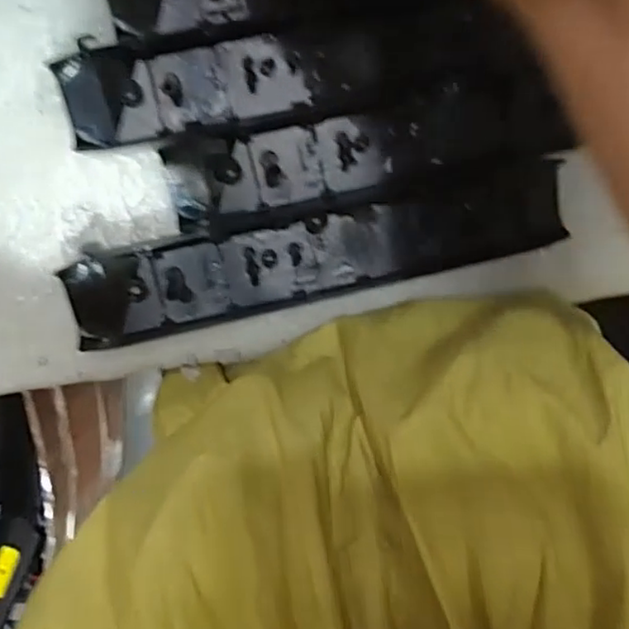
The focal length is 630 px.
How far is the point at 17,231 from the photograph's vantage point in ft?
1.12

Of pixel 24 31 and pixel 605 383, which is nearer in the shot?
pixel 605 383

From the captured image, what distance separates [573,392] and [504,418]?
0.94 inches

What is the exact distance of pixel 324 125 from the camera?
0.34m

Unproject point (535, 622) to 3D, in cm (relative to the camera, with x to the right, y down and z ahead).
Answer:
(5.1, 6.9, 15.1)

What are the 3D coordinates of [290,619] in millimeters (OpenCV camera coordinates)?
(-6, 77, 170)

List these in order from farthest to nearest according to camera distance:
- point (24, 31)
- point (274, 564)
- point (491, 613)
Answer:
point (24, 31), point (274, 564), point (491, 613)

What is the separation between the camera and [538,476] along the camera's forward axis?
0.571 ft

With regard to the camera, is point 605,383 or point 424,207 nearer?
point 605,383

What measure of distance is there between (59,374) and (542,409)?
0.884 ft

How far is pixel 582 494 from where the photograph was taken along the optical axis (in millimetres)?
168

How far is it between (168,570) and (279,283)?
188 mm

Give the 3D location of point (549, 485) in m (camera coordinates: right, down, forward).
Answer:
(0.062, 0.044, 0.172)

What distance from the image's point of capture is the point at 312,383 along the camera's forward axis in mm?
263

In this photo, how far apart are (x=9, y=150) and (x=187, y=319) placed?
13.2cm

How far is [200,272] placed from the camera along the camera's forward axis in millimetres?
350

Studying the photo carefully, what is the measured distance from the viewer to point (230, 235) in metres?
0.35

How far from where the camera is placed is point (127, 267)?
1.115 feet

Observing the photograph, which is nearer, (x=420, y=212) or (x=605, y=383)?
(x=605, y=383)

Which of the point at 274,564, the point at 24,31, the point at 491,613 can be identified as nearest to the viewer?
the point at 491,613

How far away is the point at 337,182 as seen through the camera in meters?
0.35

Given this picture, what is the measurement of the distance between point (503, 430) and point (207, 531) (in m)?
0.10

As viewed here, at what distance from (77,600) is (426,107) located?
280mm
